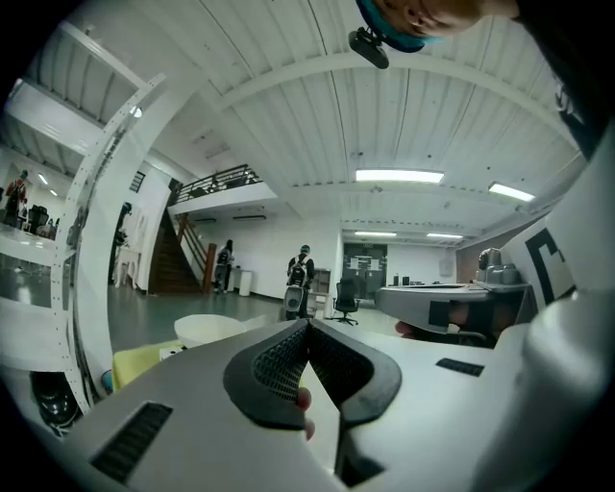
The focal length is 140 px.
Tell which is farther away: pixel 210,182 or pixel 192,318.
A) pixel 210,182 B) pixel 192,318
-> A
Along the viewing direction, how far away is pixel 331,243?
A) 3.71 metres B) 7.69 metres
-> A
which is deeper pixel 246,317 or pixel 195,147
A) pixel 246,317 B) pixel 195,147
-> B
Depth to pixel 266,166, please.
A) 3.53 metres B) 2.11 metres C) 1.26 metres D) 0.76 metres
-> B
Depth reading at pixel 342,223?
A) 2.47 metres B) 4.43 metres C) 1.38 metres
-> B
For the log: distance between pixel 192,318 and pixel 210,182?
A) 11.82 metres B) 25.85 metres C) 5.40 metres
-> C
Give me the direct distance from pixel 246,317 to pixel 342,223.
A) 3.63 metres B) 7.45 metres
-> A
